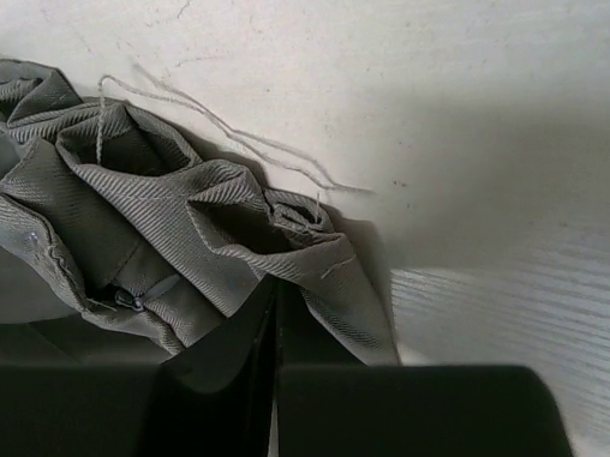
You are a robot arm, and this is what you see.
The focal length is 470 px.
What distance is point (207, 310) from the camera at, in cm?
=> 15.1
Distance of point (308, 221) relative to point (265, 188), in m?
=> 0.015
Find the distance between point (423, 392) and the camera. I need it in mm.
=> 32
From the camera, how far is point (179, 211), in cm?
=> 12.8
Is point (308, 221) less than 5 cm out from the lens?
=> Nope
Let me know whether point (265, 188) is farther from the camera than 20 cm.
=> Nope
